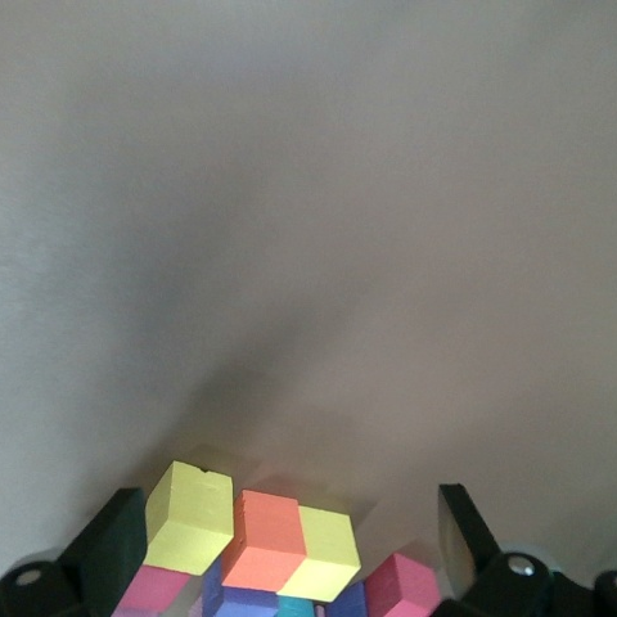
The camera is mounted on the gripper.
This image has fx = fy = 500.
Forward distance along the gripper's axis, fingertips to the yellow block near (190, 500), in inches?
Something like 9.3 inches.
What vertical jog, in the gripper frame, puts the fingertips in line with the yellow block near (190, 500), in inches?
Go 5.0 inches down.
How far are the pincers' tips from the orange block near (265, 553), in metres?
I'd put it at 0.310 metres.
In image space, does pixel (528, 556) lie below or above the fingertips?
Pixel (528, 556) appears below the fingertips in the photo.
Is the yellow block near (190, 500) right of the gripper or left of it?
Hmm, left.
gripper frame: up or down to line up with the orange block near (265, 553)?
Move down.
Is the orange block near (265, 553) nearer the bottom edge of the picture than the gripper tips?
Yes.
